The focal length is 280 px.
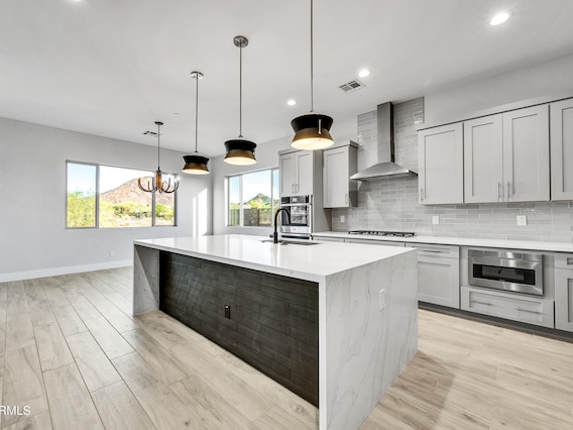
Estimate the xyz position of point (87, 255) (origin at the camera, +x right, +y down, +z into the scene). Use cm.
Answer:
(-402, 83, 556)

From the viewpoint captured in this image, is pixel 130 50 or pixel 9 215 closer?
pixel 130 50

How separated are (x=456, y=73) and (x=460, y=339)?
9.48 ft

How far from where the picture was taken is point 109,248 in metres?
5.87

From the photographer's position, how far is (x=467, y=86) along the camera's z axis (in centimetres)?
356

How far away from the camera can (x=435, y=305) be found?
11.0 feet

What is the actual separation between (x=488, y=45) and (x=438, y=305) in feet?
9.06

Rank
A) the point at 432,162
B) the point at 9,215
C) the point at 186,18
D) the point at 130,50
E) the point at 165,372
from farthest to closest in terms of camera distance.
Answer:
the point at 9,215 > the point at 432,162 > the point at 130,50 > the point at 186,18 > the point at 165,372

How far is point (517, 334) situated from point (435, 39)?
2.90 m

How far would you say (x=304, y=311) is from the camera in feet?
5.58

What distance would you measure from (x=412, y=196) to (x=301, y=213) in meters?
1.73

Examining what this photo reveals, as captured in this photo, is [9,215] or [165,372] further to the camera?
[9,215]

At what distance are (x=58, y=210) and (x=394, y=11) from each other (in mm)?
6182

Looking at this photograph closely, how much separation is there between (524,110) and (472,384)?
9.01 feet

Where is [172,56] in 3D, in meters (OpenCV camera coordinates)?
(-1.20, -1.66, 2.90)

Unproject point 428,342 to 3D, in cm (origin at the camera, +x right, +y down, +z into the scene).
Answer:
(126, 113, 251)

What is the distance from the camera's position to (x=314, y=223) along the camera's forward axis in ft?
15.2

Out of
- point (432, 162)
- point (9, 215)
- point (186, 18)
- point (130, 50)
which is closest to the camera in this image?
point (186, 18)

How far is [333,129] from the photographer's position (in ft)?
16.5

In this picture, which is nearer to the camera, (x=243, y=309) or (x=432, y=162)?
(x=243, y=309)

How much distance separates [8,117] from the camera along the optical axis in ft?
15.3

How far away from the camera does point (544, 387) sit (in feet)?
6.14

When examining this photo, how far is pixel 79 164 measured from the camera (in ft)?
18.3
